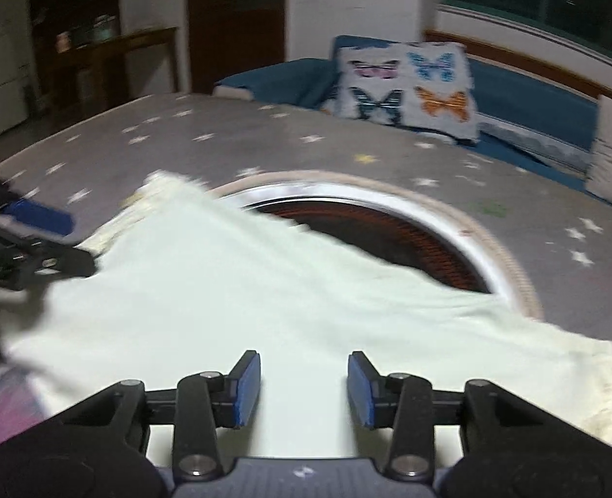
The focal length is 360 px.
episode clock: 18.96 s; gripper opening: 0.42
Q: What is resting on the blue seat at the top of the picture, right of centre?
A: It is a white cushion with colourful butterflies on it.
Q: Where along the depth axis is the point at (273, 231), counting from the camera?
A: Around 27.4cm.
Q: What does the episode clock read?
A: The episode clock reads 18.96 s.
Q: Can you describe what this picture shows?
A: Black and blue gripper fingers are in front of a pale cloth spread on a grey table with a star pattern and a round dark centre, with a blue sofa and a butterfly cushion behind it.
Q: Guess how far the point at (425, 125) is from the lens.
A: Around 135.9cm.
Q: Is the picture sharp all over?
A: No, it is rather soft, and parts of it look blurry.
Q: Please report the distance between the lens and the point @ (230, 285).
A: Around 22.8cm.
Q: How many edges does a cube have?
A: A cube has 12 edges.
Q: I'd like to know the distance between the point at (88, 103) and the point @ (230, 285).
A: Around 428.0cm.
